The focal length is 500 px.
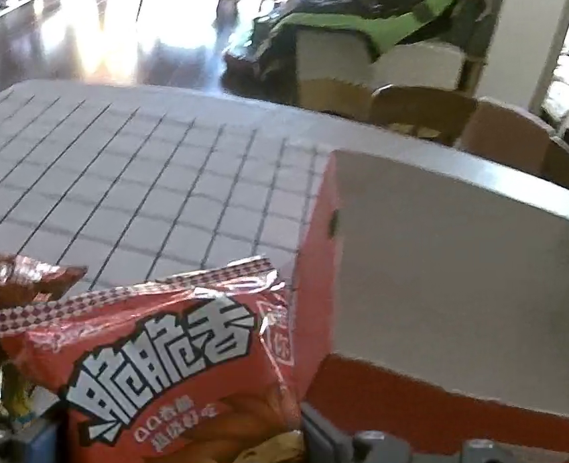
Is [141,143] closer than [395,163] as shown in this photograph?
No

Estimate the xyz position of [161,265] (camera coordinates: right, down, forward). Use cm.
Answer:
(-10.1, 2.7, 40.1)

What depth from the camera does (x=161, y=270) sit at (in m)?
0.40

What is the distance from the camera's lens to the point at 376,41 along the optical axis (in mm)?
1758

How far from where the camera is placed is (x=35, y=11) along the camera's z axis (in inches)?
135.34

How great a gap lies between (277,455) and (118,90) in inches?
24.94

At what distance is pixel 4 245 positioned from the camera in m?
0.38

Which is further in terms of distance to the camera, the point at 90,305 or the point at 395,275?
the point at 395,275

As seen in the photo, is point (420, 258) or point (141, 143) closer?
point (420, 258)

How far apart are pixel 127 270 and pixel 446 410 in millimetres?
271

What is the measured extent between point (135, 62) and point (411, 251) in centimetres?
277.7

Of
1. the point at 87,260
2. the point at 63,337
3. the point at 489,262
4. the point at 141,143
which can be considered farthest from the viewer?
the point at 141,143

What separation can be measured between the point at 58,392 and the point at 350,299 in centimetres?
31.6

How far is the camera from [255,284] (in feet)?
0.49

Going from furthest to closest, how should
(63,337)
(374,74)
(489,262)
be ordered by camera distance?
1. (374,74)
2. (489,262)
3. (63,337)

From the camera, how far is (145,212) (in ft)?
1.49

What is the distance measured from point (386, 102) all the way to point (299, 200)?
401mm

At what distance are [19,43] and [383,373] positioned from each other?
3.45m

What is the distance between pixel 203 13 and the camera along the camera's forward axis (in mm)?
3744

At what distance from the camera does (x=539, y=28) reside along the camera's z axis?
1.90 meters

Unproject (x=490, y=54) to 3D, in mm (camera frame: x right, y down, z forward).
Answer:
(938, -793, 1996)

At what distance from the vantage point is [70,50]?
112.01 inches

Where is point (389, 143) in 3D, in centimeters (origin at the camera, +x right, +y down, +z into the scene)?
(14.4, -12.0, 66.5)
